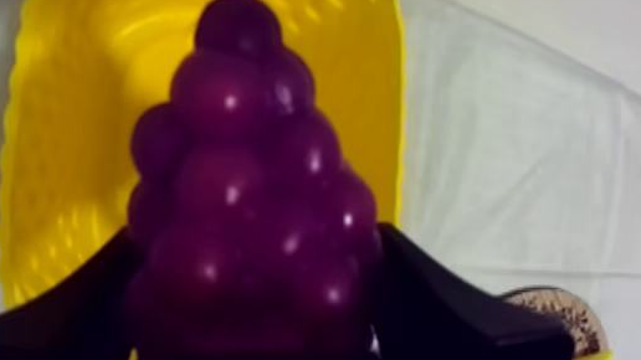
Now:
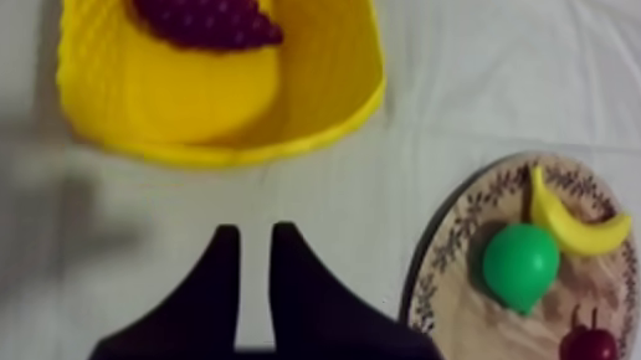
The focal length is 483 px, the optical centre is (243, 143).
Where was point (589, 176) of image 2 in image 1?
[583, 311]
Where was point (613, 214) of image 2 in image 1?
[595, 347]
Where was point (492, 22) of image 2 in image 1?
[528, 133]
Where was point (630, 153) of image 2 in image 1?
[631, 277]
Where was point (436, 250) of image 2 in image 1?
out of view
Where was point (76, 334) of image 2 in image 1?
out of view
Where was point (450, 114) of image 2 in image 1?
[455, 247]
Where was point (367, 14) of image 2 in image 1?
[388, 205]
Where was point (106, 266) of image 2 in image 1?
out of view
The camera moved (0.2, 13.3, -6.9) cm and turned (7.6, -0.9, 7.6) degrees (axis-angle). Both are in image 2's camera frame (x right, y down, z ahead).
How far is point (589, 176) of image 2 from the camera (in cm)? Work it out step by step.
Match in image 1: (583, 311)
Lens distortion: too large to triangulate
Depth by eye ≈ 41.0 cm
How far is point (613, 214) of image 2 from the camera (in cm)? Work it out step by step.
Match in image 1: (595, 347)
Lens distortion: too large to triangulate
Depth by eye ≈ 40.5 cm
